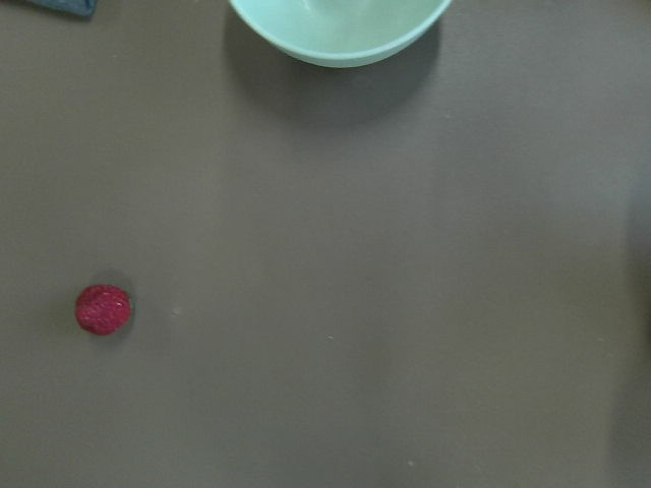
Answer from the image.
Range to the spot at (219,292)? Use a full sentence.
From where the picture was taken, the spot at (219,292) is about 301 millimeters away.
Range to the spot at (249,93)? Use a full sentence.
From where the picture was taken, the spot at (249,93) is about 299 millimeters away.
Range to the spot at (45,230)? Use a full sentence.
From where the picture was taken, the spot at (45,230) is about 311 millimeters away.
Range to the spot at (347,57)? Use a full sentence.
From where the picture was taken, the spot at (347,57) is about 236 millimeters away.
